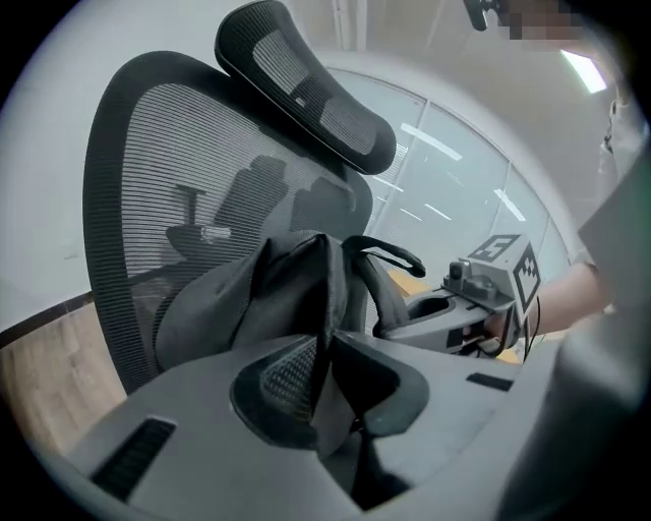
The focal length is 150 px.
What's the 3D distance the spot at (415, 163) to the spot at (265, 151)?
around 138 centimetres
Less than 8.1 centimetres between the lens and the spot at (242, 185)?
nope
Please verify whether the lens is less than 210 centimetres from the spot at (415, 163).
yep
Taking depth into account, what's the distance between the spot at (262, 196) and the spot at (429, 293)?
around 27 centimetres
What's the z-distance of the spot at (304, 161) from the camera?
around 24 centimetres
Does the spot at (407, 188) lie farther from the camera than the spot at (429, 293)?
yep
